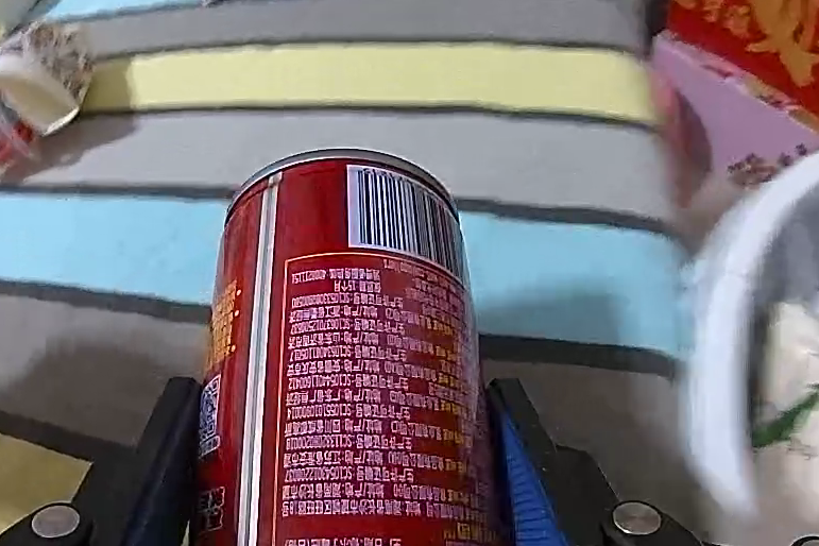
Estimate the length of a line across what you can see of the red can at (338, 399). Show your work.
True size ≈ 4.2 cm
Edges: (201, 399), (482, 399)
Apparent size = 482 − 201 = 281 px
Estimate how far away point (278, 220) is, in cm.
10.5
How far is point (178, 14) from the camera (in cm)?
33.3
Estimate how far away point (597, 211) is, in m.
0.19
